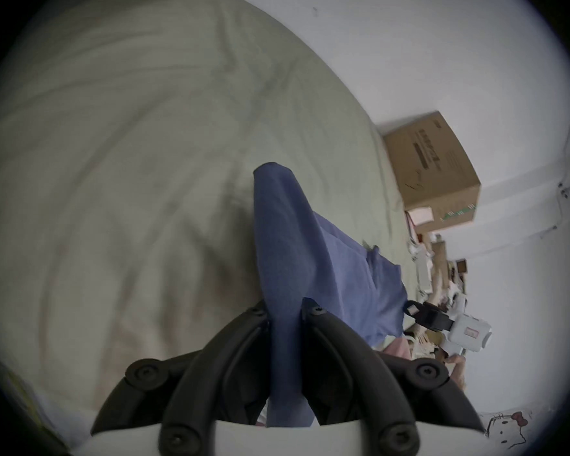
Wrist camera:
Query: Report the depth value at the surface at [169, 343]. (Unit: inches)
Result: 3.9 inches
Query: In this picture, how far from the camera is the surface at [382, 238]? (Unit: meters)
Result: 0.446 meters
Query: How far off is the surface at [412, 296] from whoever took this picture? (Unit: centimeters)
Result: 65.0 centimeters
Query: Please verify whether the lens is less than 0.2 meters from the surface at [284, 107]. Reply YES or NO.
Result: NO
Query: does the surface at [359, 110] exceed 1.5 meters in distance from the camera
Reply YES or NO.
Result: NO
